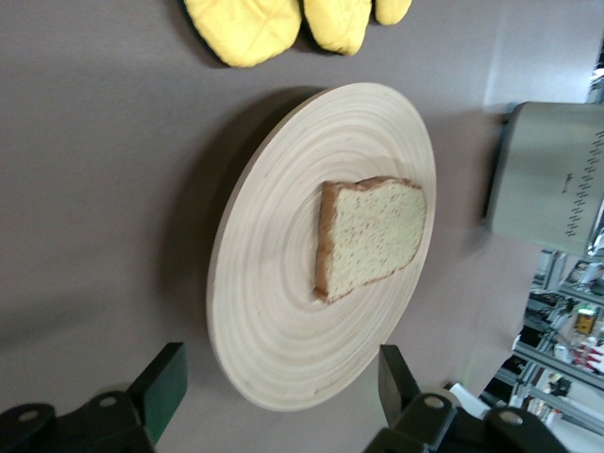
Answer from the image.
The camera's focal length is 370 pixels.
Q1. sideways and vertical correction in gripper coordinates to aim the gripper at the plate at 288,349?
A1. 5 mm to the left, 60 mm down

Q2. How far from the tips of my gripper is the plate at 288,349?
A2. approximately 173 mm

